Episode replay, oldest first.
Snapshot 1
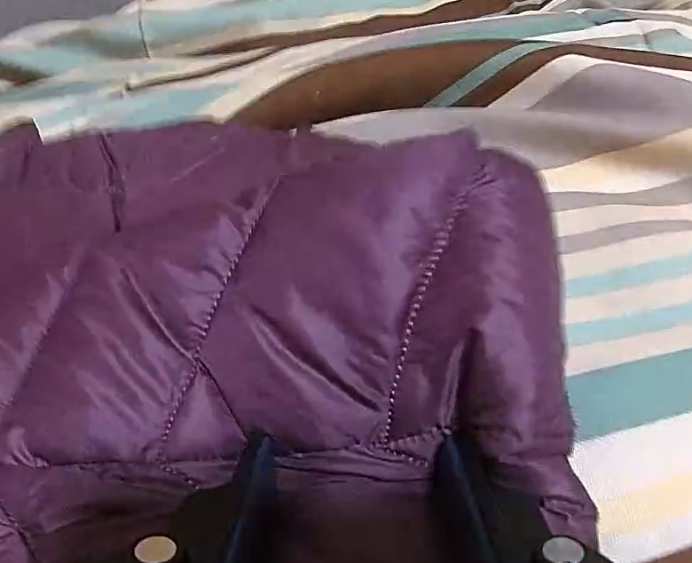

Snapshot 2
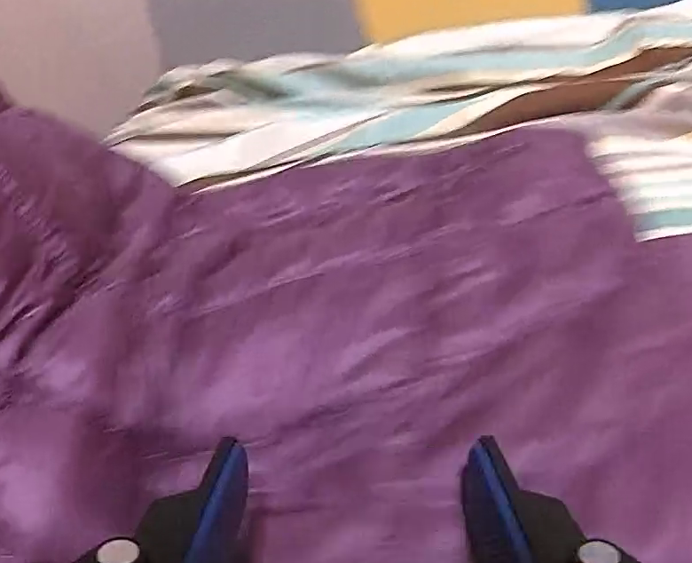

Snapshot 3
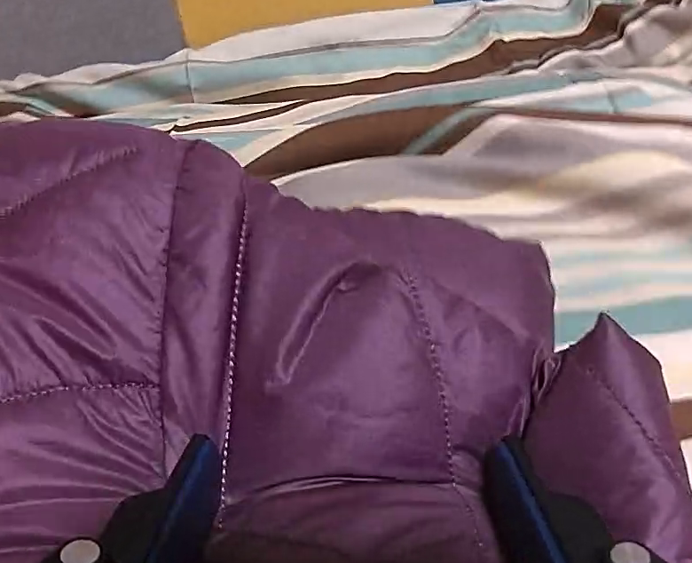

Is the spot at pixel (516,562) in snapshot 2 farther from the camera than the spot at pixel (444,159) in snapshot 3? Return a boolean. false
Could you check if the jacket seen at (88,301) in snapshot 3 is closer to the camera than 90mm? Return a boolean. false
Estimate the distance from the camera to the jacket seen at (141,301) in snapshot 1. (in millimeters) roughly 124mm
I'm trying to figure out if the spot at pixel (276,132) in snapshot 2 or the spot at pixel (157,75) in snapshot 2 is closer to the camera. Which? the spot at pixel (276,132) in snapshot 2
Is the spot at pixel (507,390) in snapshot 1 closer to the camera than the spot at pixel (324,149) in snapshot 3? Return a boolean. true
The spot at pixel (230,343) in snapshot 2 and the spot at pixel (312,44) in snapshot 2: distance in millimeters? roughly 818mm
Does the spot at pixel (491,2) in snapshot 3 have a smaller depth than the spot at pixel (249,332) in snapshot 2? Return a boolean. false
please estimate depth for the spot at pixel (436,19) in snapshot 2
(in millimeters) roughly 833mm
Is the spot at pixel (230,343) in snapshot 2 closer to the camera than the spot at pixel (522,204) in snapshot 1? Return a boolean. false
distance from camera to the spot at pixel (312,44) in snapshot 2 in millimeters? roughly 882mm
